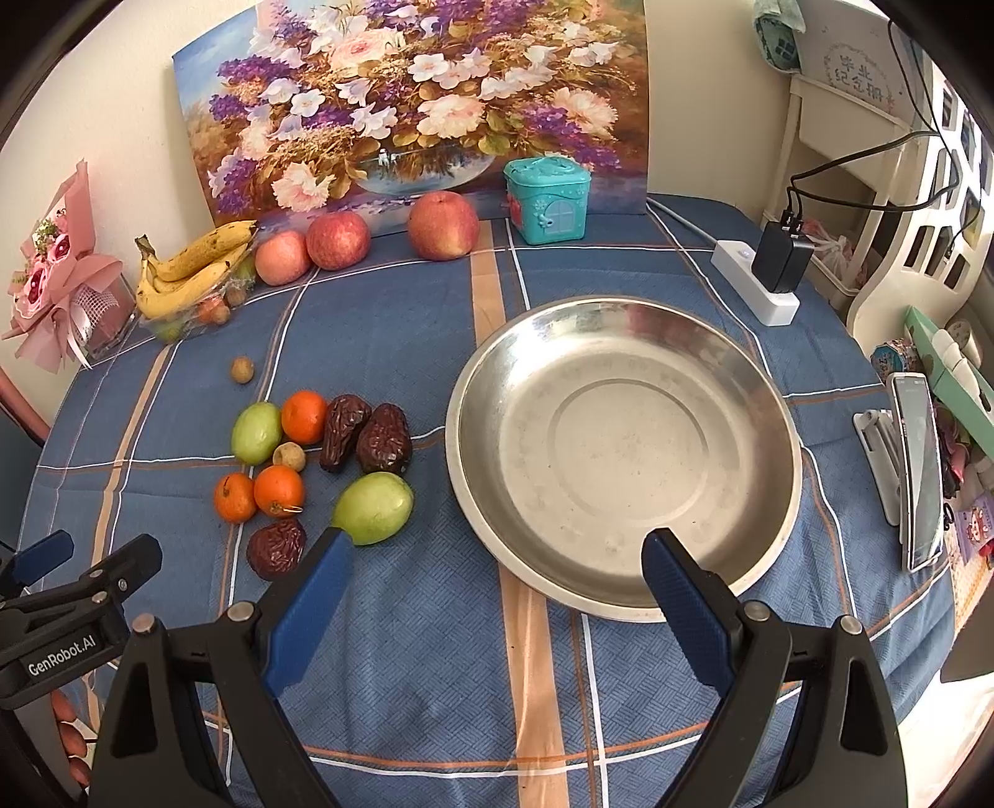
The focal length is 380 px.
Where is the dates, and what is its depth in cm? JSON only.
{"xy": [276, 547], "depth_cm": 19.7}
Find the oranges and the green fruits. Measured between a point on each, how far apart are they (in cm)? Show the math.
Oranges: pixel (278, 490), depth ≈ 21.5 cm
Green fruits: pixel (374, 509), depth ≈ 20.0 cm
Gap in the image plane ≈ 7.3 cm
Depth gap = 21.5 - 20.0 = 1.5 cm
Straight-line distance = √(gap in the image plane² + depth gap²) = √(7.3² + 1.5²) = 7.5 cm
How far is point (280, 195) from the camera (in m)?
0.363
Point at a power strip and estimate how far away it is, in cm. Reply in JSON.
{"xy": [754, 288], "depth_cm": 29.8}
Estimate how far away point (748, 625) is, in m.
0.059
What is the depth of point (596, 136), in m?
0.344
